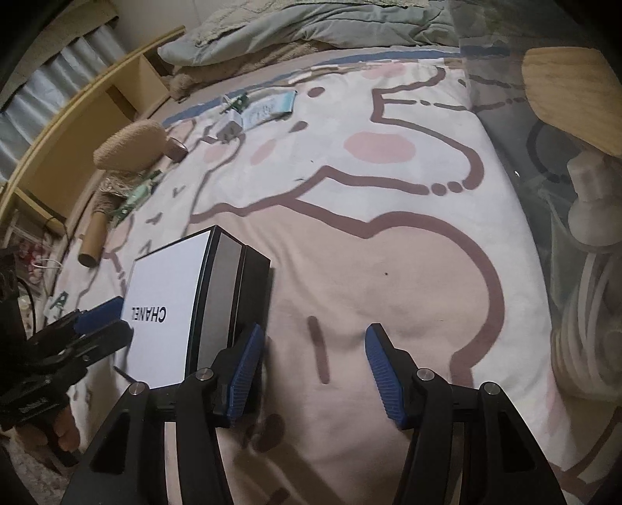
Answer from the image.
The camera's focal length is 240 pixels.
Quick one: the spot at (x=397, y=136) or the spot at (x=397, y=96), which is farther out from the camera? the spot at (x=397, y=96)
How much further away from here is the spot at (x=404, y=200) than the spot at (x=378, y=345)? 5.6 cm
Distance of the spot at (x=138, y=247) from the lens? 25.2 cm
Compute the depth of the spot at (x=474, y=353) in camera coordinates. 9.9 cm
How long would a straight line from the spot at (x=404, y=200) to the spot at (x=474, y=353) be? 10.8 cm
